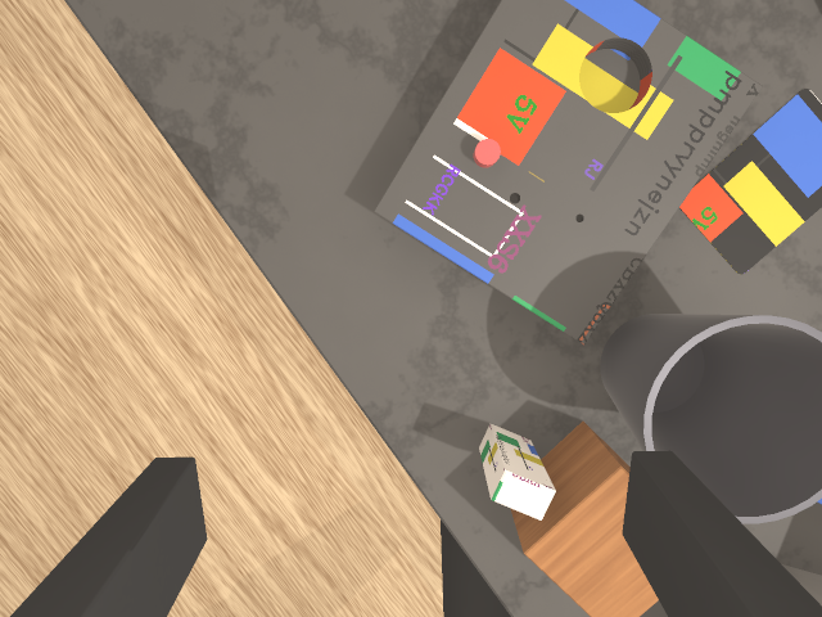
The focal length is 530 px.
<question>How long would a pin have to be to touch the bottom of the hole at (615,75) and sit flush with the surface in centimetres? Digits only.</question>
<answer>1.5</answer>
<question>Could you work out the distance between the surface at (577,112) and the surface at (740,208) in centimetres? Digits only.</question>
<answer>10.8</answer>
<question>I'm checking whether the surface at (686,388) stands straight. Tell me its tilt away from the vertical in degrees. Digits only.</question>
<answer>89</answer>
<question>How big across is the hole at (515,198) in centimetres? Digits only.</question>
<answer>0.5</answer>
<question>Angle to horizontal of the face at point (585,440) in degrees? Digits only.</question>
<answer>90</answer>
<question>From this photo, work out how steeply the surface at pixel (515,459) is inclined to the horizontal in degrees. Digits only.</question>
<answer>90</answer>
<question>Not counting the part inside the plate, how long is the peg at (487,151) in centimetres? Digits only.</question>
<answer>1.0</answer>
